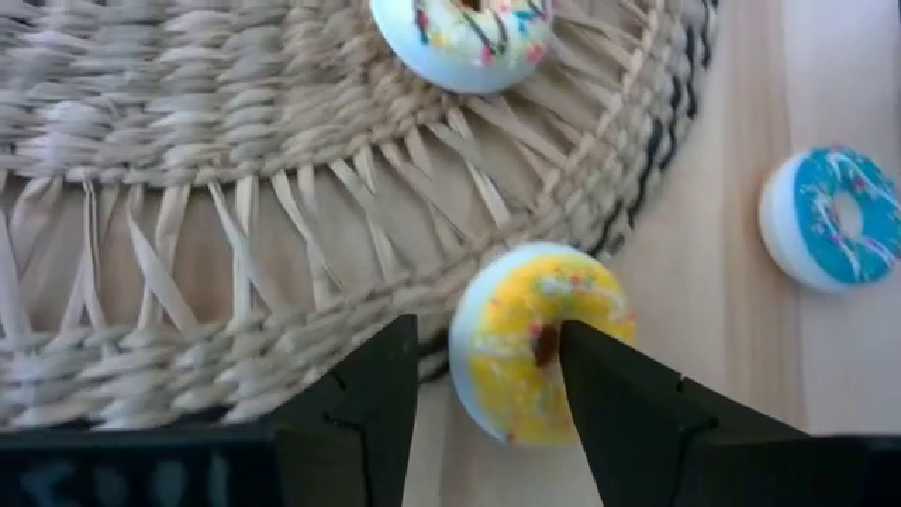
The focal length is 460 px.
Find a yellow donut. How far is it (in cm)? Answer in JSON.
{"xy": [528, 345], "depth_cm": 10.2}
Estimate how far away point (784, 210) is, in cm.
14.4
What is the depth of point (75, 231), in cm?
9.5
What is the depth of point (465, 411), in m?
0.12
